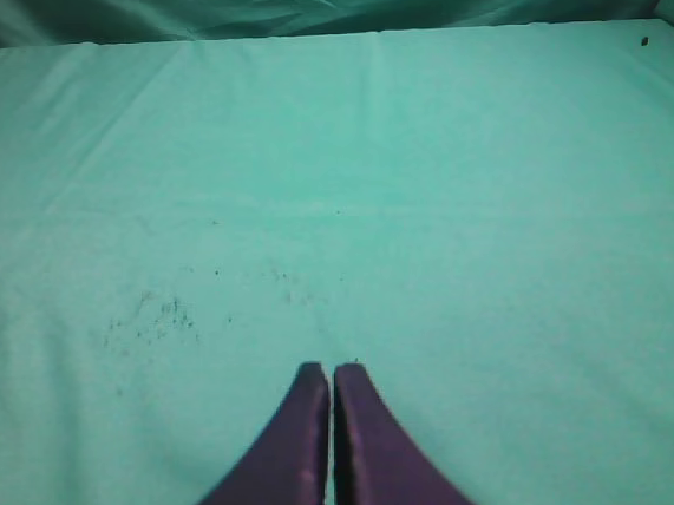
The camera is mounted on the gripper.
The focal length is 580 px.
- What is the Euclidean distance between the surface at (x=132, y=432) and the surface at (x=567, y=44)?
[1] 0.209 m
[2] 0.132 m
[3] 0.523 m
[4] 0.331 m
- [3] 0.523 m
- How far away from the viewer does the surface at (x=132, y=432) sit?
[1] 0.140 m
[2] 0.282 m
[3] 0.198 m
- [2] 0.282 m
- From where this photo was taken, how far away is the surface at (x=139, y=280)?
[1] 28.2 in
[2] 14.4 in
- [2] 14.4 in
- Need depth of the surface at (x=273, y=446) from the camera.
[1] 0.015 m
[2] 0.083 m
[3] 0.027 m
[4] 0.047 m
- [2] 0.083 m
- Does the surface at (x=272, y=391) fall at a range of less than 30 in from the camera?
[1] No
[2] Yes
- [2] Yes
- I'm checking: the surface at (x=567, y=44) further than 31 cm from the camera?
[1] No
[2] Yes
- [2] Yes
